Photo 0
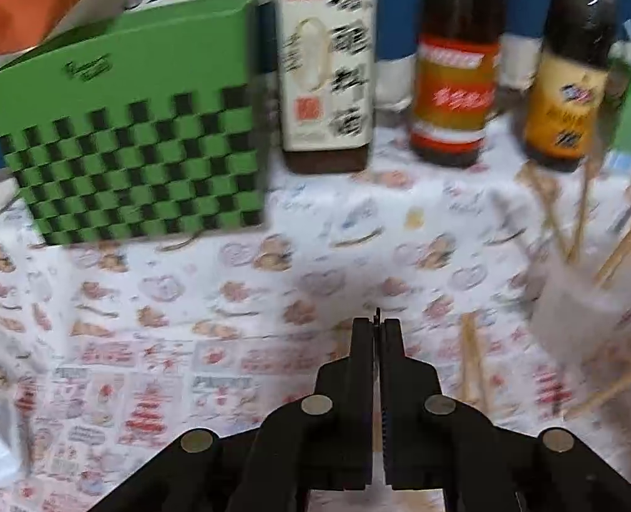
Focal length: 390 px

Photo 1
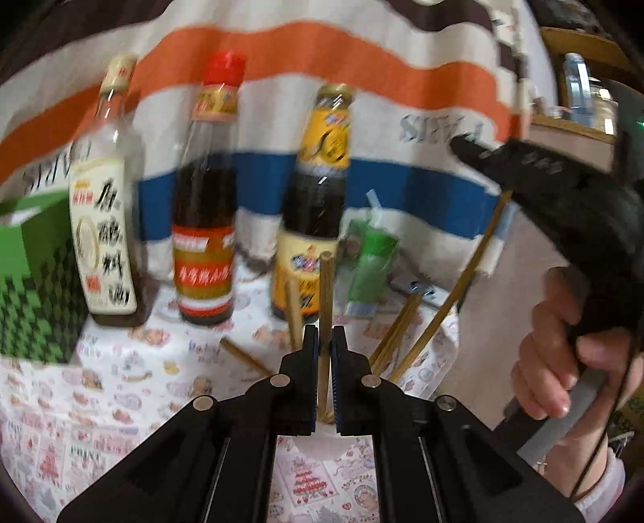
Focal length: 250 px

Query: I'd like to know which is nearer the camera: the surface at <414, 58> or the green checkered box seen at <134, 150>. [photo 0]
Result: green checkered box seen at <134, 150>
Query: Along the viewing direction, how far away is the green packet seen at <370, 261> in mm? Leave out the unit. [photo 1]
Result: 264
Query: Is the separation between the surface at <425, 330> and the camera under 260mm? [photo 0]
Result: no
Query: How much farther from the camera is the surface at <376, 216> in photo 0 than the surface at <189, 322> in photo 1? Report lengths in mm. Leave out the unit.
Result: 50
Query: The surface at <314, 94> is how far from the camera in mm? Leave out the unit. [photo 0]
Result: 236
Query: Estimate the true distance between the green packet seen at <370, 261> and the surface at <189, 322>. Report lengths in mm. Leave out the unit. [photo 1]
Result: 201
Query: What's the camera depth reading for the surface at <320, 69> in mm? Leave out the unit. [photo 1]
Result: 175
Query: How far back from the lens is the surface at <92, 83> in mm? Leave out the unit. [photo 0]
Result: 164
